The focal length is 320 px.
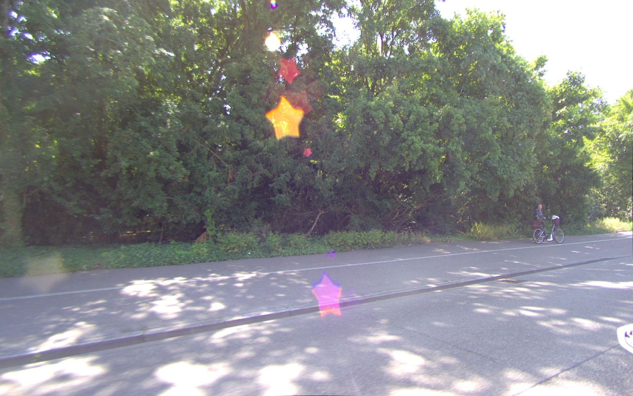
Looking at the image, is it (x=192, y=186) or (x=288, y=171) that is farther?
(x=288, y=171)

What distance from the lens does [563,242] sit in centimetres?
1417

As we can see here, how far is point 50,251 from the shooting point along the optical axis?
8.17 meters

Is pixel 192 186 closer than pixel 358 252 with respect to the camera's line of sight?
Yes

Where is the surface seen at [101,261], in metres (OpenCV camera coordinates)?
(-5.10, 1.38, 7.60)

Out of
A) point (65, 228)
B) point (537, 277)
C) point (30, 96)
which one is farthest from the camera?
point (65, 228)

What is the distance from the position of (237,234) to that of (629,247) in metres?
15.6

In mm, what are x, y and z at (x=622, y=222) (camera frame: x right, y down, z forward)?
(21887, 1545, 23425)

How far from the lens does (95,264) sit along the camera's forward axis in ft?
24.4

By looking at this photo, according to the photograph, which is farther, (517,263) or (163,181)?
(163,181)

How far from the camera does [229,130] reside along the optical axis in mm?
10493

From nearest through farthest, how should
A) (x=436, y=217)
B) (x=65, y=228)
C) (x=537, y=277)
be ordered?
(x=537, y=277) < (x=65, y=228) < (x=436, y=217)

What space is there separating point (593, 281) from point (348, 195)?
823 centimetres

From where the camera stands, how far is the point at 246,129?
36.3ft

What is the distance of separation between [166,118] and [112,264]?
3.97 metres

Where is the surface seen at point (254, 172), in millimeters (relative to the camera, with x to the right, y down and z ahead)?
(-2130, -868, 10664)

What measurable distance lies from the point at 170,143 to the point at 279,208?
5.27 m

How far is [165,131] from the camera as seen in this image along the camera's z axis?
343 inches

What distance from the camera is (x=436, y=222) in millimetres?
15947

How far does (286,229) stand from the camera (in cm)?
1620

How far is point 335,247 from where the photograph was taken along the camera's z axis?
419 inches

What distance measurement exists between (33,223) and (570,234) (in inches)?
917

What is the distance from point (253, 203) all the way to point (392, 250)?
5003 millimetres
